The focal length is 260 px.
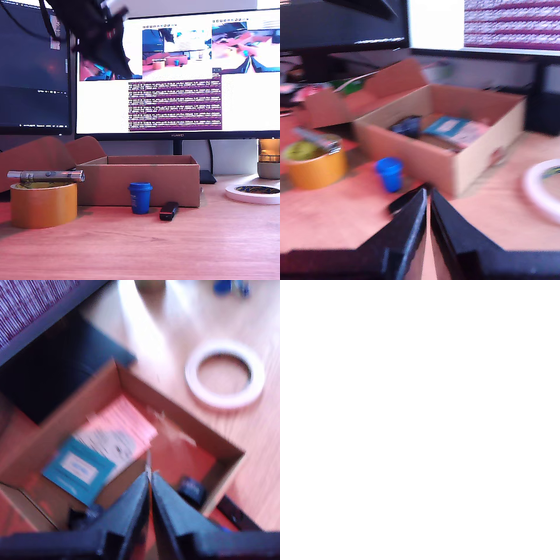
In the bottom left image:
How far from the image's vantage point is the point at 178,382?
0.405 meters

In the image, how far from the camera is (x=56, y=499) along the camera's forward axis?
33.8 cm

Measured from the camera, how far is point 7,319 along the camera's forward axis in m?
0.263

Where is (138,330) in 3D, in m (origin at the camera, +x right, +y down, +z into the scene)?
(-0.002, -0.153, 0.454)

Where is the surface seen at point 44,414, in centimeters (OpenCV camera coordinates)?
(-14.0, -0.8, 38.7)

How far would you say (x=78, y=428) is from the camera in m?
0.375

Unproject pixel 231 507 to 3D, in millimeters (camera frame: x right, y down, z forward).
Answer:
(110, 105, 315)

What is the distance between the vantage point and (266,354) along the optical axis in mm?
419

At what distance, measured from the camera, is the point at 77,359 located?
0.422 m

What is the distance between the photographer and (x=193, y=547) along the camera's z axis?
5.6 cm

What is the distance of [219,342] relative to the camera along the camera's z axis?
0.421 m

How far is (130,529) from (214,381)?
0.352 metres

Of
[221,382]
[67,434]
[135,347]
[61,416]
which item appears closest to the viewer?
[61,416]

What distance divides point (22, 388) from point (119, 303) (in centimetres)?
22.9

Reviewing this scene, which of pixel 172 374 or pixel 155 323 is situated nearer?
pixel 172 374

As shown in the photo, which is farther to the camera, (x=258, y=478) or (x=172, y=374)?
(x=172, y=374)

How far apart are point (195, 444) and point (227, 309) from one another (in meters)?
0.259

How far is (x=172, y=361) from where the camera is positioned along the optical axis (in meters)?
0.422

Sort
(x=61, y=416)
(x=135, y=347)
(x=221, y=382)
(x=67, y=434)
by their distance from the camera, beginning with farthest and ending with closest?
(x=135, y=347) → (x=221, y=382) → (x=67, y=434) → (x=61, y=416)

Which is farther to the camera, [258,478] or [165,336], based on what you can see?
[165,336]

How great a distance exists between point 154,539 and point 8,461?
19.1 centimetres

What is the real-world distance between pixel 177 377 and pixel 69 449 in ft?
0.633

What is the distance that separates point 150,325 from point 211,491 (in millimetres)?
293
